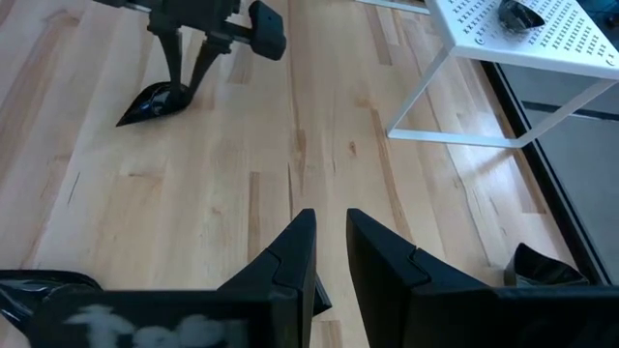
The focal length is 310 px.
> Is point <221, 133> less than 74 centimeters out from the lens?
yes
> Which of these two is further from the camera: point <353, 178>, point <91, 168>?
point <353, 178>
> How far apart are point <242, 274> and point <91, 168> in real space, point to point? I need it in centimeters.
approx. 32.0 centimeters
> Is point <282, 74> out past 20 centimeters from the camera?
yes
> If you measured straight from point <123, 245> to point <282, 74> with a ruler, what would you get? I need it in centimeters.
approx. 28.5 centimeters
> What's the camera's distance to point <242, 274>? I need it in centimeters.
approx. 6.4 centimeters
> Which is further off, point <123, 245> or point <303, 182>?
point <303, 182>
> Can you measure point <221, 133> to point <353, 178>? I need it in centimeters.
approx. 16.4 centimeters
